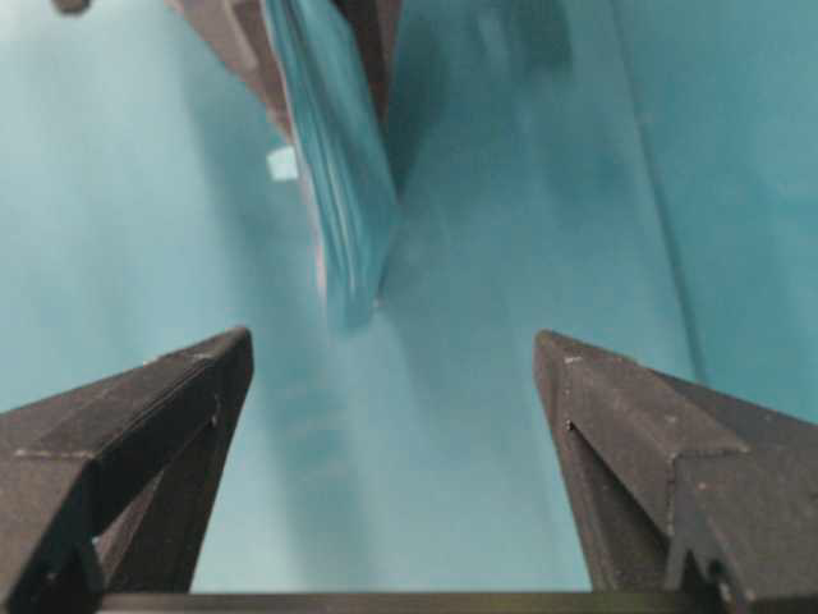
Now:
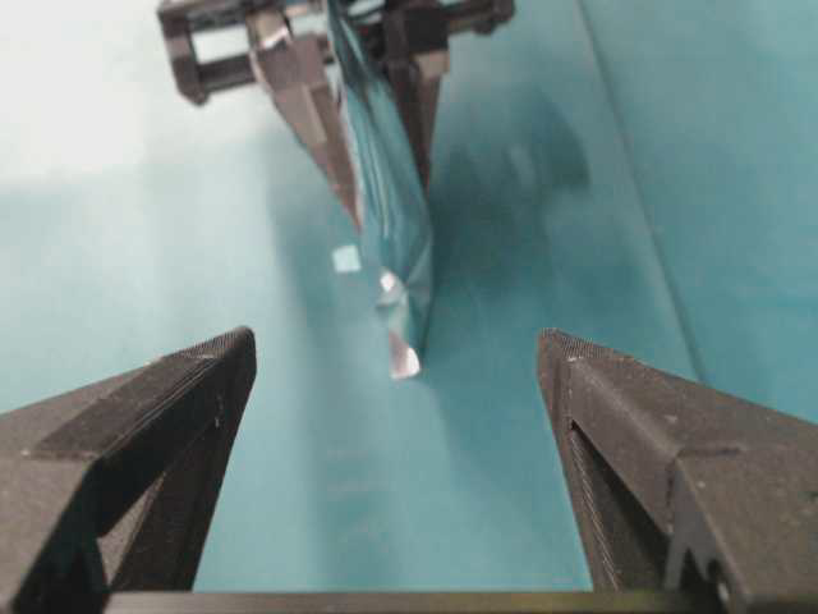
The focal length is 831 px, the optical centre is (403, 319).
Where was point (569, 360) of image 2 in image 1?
on the gripper
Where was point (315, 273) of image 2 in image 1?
[250, 182]
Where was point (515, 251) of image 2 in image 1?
[483, 150]
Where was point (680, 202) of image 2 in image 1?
[674, 85]
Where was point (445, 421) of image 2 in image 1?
[406, 352]
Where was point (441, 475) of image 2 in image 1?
[403, 410]
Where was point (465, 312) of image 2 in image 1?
[427, 226]
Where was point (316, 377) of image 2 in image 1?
[260, 308]
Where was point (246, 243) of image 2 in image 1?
[163, 146]
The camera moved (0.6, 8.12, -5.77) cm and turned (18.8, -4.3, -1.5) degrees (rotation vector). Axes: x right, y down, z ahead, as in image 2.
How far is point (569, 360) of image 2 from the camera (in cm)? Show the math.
Match in image 1: it moves with the camera, so can't triangulate
Depth by eye: about 13.0 cm
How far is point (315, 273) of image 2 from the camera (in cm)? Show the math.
Match in image 1: (250, 182)
Lens distortion: small
With the camera's turn undone = (250, 182) rotated by (-18.8, 4.3, 1.5) degrees = (314, 454)
Parallax in y = 454 - 273 = 181 px
Pixels from centre = 454 - 319 = 135 px
Depth = (focal length * move down - pixels from centre * move ahead) / parallax = (831 * 8.12 - 135 * (-5.77)) / 181 = (6747.72 - (-778.95)) / 181 = 7526.67 / 181 = 41.6 cm
